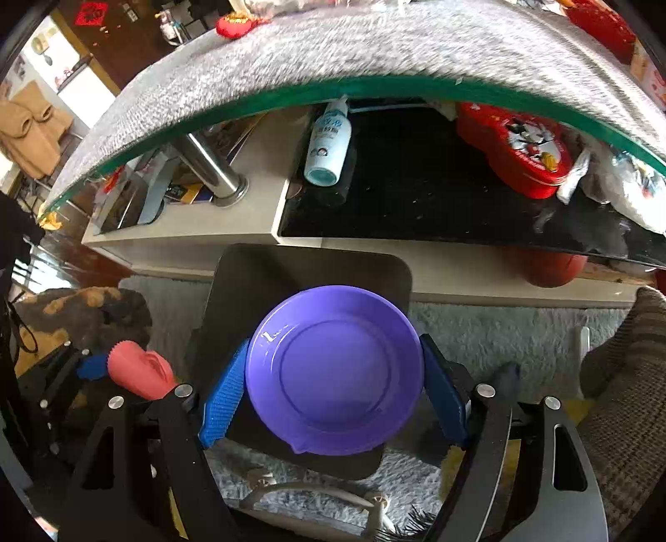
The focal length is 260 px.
What depth would a depth sensor at the camera report for the point at (187, 453) (inches)? Just the number.
1.8
in the picture how much farther away the point at (488, 149) is than the purple plate seen at (333, 371)
(in inches) Just the number.
4.5
is the camera less than 8 in away from the point at (311, 436)
Reply YES or NO.
YES.
What is the distance between the purple plate seen at (333, 371) and the point at (488, 149), measured point to point (inches)? Just the number.
11.0
the camera and the point at (231, 201) less than 7 in apart? Reply YES or NO.
NO.
Range to the point at (156, 207) (inches)? Just the number.
11.9
